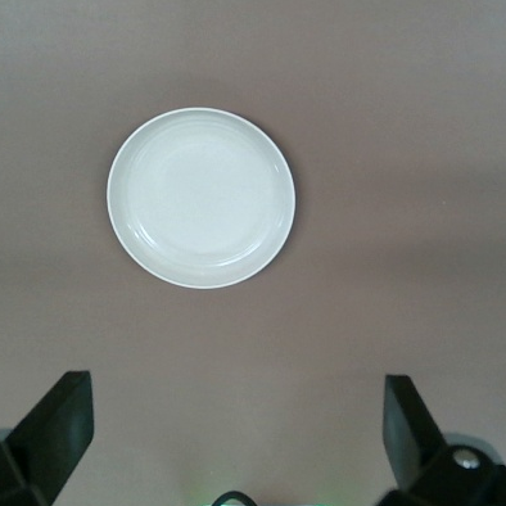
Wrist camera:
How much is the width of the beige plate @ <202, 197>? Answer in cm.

20.1

